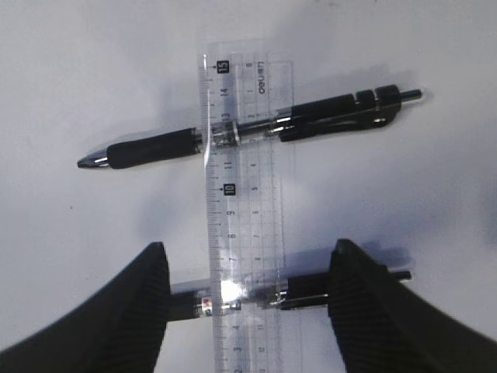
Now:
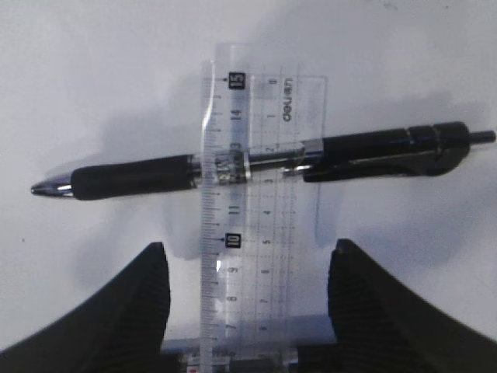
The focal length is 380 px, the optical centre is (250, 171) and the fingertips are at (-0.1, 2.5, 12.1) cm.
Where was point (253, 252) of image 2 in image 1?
[245, 197]
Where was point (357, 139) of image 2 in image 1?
[316, 103]
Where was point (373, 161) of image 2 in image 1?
[330, 120]
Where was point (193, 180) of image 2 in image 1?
[197, 147]
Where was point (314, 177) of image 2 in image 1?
[287, 136]
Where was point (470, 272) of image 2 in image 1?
[416, 202]
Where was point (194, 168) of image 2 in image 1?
[197, 137]
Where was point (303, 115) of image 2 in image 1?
[274, 89]
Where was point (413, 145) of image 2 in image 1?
[359, 105]
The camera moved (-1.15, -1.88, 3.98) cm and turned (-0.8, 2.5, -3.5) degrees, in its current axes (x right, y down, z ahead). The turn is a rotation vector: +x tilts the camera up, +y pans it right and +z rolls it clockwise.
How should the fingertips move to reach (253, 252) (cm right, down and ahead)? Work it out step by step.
In image 1: (245, 197)
Lens distortion: small
Corrected for the turn = (245, 197) rotated by (0.8, -2.5, 3.5) degrees = (227, 191)
Shift in y = 191 - 252 = -61 px
Pixels from centre = 191 - 171 = 20 px
Depth = (focal length * move down - pixels from centre * move ahead) / shift = (380 * (-1.88) - 20 * 3.98) / (-61) = (-714.4 - 79.6) / (-61) = -794 / (-61) = 13.0 cm
Right of the camera = (x - centre x) * depth / focal length = (253 - 250) * 13.0 / 380 = 0.1 cm
Down from the camera = (y - centre y) * depth / focal length = (252 - 171) * 13.0 / 380 = 2.8 cm
From the fingertips = (right, down, depth) - fingertips = (0.1, 2.8, 13.0) - (-0.1, 2.5, 12.1) = (0.2, 0.3, 0.9) cm
Would the fingertips close on that exact spot? maybe
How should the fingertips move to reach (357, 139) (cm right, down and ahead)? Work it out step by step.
In image 1: (316, 103)
Lens distortion: small
Corrected for the turn = (316, 103) rotated by (0.8, -2.5, 3.5) degrees = (303, 102)
Shift in x = 303 - 357 = -54 px
Pixels from centre = 303 - 250 = 53 px
Depth = (focal length * move right - pixels from centre * move ahead) / shift = (380 * (-1.15) - 53 * 3.98) / (-54) = (-437 - 210.94) / (-54) = -647.94 / (-54) = 12.0 cm
Right of the camera = (x - centre x) * depth / focal length = (357 - 250) * 12.0 / 380 = 3.4 cm
Down from the camera = (y - centre y) * depth / focal length = (139 - 171) * 12.0 / 380 = -1.0 cm
From the fingertips = (right, down, depth) - fingertips = (3.4, -1.0, 12.0) - (-0.1, 2.5, 12.1) = (3.5, -3.5, -0.1) cm
Would the fingertips close on that exact spot? no
